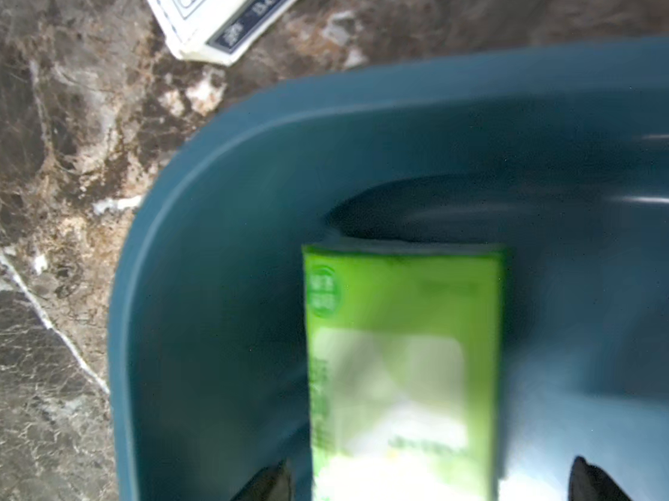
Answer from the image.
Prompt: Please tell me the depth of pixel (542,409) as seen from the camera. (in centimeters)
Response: about 10.9 cm

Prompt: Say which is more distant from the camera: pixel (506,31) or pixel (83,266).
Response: pixel (83,266)

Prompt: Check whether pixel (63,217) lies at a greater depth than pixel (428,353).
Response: yes

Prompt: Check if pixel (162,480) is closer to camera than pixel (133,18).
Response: yes

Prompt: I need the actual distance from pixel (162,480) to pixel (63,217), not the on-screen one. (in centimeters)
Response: about 13.8 cm

